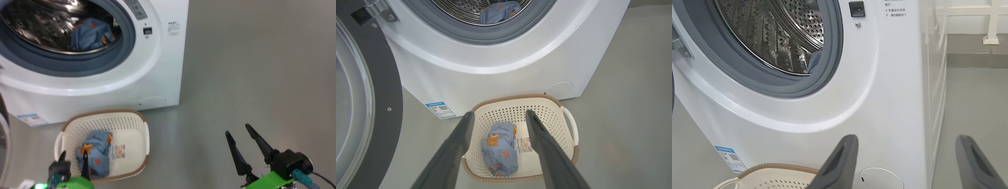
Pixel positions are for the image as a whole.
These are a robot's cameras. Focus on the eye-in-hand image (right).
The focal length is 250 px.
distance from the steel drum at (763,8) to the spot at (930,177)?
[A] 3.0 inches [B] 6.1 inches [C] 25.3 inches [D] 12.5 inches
C

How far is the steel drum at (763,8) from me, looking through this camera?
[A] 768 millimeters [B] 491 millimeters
A

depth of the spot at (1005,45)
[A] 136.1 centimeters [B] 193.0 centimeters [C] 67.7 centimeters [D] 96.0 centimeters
D

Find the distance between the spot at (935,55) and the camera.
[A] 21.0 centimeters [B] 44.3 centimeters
B

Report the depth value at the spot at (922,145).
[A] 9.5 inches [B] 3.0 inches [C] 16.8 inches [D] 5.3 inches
C

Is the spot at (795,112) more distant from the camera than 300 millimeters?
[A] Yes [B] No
A

